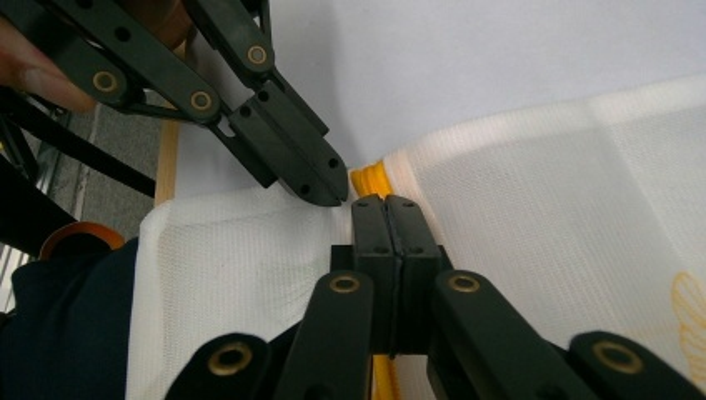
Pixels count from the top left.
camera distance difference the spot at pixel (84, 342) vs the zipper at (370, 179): 0.053 metres
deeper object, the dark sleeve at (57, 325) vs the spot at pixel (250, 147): The dark sleeve at (57, 325)
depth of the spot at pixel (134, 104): 0.098 metres
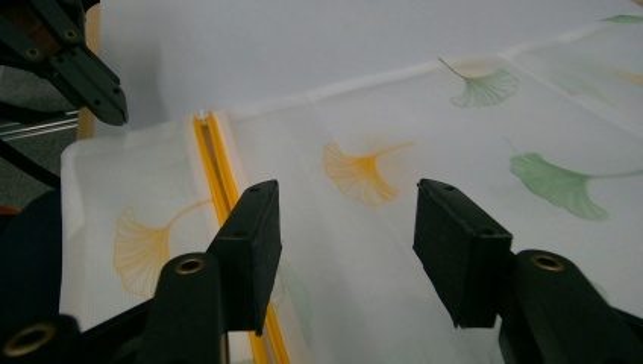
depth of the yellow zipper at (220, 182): 0.193 metres
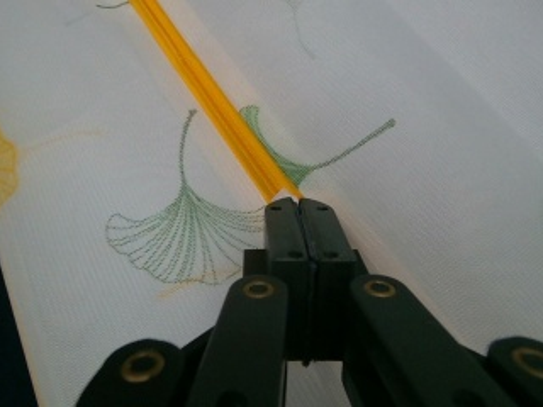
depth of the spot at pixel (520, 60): 0.138 metres
